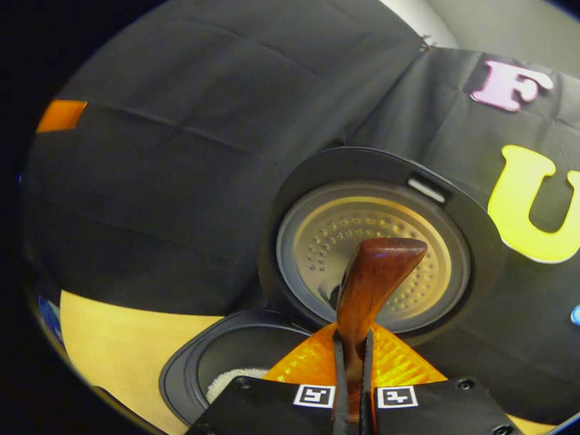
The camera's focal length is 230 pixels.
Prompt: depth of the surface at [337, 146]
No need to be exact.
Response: Approximately 83 cm.

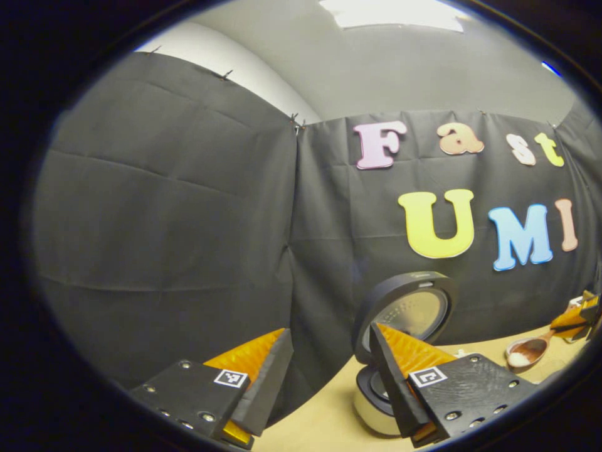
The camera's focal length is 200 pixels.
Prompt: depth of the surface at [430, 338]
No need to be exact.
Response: Approximately 33 cm.

